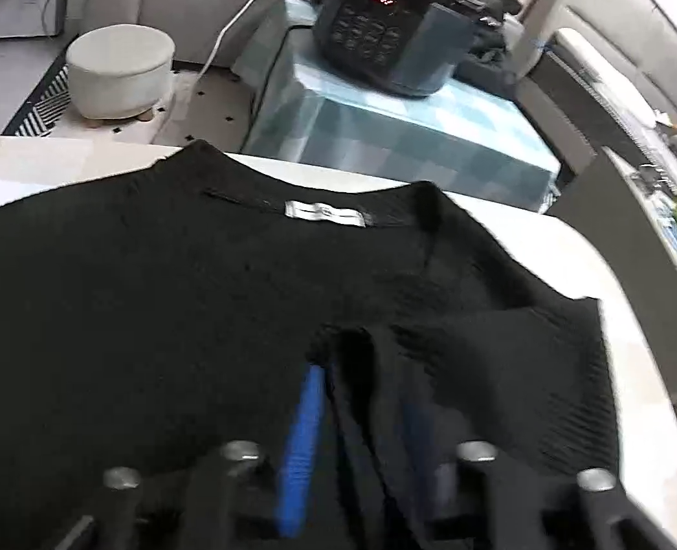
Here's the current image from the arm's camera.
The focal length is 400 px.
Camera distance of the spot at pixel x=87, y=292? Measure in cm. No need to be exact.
About 17 cm
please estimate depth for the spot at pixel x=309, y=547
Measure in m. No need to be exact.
About 0.15 m
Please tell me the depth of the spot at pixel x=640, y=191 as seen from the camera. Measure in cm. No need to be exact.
About 59 cm
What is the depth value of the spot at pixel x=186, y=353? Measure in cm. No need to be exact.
About 18 cm
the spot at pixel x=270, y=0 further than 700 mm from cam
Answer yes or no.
Yes
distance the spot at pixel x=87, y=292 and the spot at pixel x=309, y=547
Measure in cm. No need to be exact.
About 16 cm
